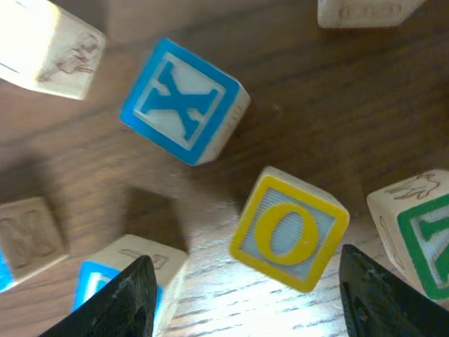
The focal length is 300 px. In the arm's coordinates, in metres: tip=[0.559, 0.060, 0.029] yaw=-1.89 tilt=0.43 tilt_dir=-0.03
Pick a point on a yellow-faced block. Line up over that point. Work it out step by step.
Yellow-faced block: at (294, 221)
Going straight down, the gripper lands at: (238, 276)
Error right in the image ≈ 0.017 m
Error up in the image ≈ 0.018 m
Image right, in the arm's axes = (cos(yaw), sin(yaw)) = (cos(-1.89), sin(-1.89)) = (-0.314, -0.949)
Image up, in the arm's axes = (-sin(yaw), cos(yaw)) = (0.949, -0.314)
Move = error right × image right + error up × image up = 0.017 × (-0.314, -0.949) + 0.018 × (0.949, -0.314) = (0.012, -0.022) m
Goal = tip + move = (0.559, 0.060) + (0.012, -0.022) = (0.571, 0.038) m
Distance to move = √(0.012² + (-0.022)²) = 0.025 m
Already lined up (within 0.02 m)? 0.025 ≥ 0.02, so no
